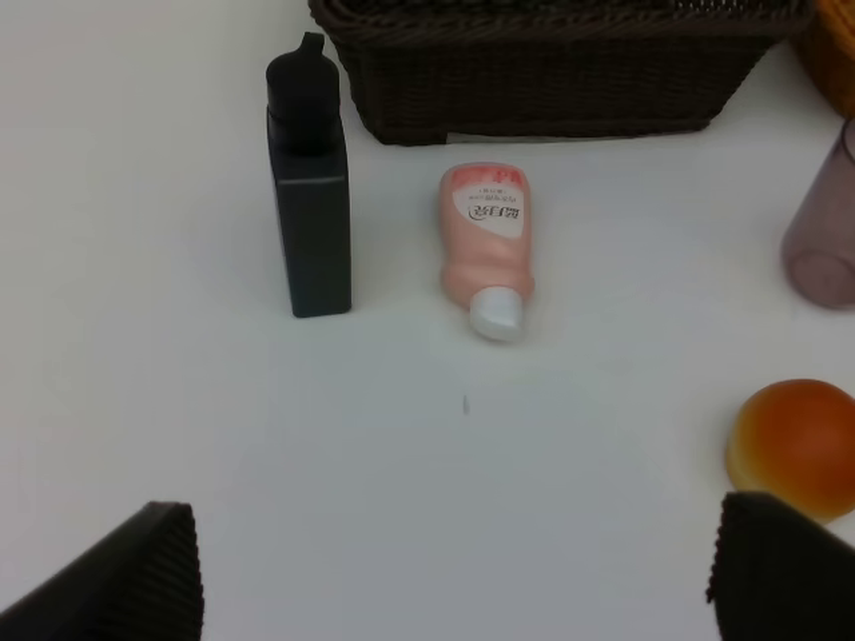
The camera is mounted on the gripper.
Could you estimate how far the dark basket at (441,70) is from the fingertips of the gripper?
I estimate 39.4cm.
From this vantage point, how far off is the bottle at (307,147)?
Estimated at 36.9cm.
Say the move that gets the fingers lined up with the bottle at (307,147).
Shift 5.9cm left and 0.6cm up.
